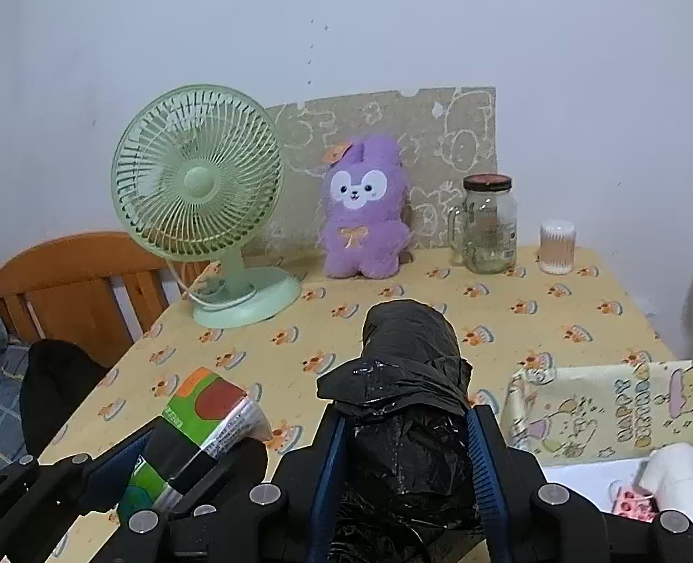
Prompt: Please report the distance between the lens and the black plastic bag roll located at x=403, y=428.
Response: 10.4 cm.

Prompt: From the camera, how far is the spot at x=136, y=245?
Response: I'd estimate 78.8 cm.

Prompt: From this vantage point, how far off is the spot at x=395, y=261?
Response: That's 62.4 cm.

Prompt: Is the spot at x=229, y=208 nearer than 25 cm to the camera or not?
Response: No

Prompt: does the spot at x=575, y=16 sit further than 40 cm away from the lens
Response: Yes

